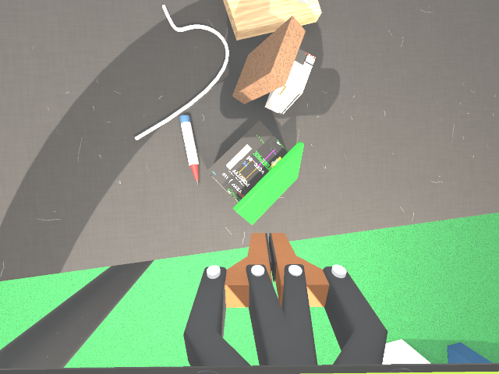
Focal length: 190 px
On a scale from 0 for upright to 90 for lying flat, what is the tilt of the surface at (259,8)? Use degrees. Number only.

90

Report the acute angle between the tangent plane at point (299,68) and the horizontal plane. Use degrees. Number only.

0

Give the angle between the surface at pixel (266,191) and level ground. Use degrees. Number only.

63

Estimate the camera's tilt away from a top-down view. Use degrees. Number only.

10

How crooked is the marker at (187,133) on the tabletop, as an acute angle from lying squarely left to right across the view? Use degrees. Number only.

79

